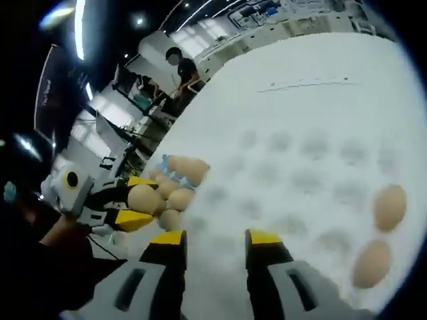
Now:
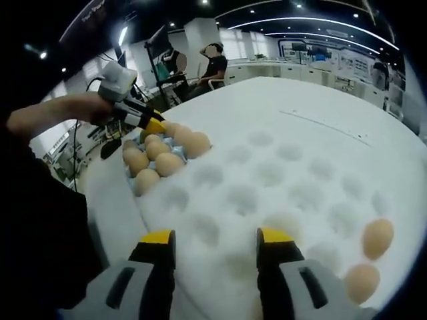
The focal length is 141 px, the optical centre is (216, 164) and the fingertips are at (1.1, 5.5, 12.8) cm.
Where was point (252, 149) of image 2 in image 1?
[245, 152]
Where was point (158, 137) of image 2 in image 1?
[164, 175]
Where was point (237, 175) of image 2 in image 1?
[239, 187]
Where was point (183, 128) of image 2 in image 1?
[180, 158]
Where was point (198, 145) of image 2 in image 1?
[198, 171]
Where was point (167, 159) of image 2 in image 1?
[179, 196]
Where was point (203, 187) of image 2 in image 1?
[215, 209]
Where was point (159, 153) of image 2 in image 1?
[170, 192]
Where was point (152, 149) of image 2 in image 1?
[163, 191]
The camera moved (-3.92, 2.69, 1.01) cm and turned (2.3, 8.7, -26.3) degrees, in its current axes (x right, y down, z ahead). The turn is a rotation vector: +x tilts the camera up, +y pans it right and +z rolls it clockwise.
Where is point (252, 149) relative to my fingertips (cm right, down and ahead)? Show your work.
Match in image 1: (245, 152)
Lens distortion: small
With the camera's turn undone = (245, 152) rotated by (-2.3, -8.7, 26.3) degrees = (225, 167)
Shift in x = 225 - 252 = -27 px
Pixels from centre = 225 - 216 = 9 px
Depth = (focal length * move right - pixels from centre * move ahead) / shift = (141 * (-3.92) - 9 * 1.01) / (-27) = (-552.72 - 9.09) / (-27) = -561.81 / (-27) = 20.8 cm
Right of the camera ~ 5.5 cm
Down from the camera ~ -2.4 cm
Offset = (right, down, depth) - fingertips = (5.5, -2.4, 20.8) - (1.1, 5.5, 12.8) = (4.4, -7.9, 8.0) cm
Between the fingers? no
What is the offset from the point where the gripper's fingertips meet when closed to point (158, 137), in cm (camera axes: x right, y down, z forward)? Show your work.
Match in image 1: (164, 175)
Lens distortion: too large to triangulate
Depth by eye ~ 26.4 cm
Right of the camera ~ -11.7 cm
Down from the camera ~ -5.6 cm
Offset = (right, down, depth) - fingertips = (-11.7, -5.6, 26.4) - (1.1, 5.5, 12.8) = (-12.8, -11.1, 13.6) cm
Between the fingers? no
